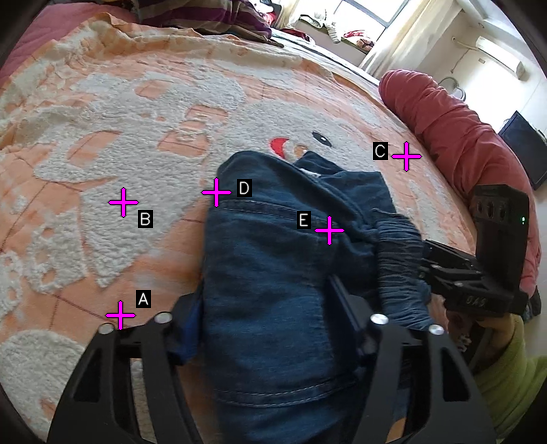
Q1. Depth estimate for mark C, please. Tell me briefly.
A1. From where the picture was taken, mark C is about 40.6 cm away.

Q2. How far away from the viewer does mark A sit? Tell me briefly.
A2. The camera sees mark A at a depth of 8.3 cm.

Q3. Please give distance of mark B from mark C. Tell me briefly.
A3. The 3D distance between mark B and mark C comes to 53.3 cm.

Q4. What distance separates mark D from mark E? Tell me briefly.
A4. The distance separating mark D and mark E is roughly 6.8 cm.

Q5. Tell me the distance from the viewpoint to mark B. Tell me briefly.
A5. The camera is separated from mark B by 11.8 cm.

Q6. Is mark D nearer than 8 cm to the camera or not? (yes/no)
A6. no

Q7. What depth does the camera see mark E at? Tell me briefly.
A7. The z-distance from the camera to mark E is 11.6 cm.

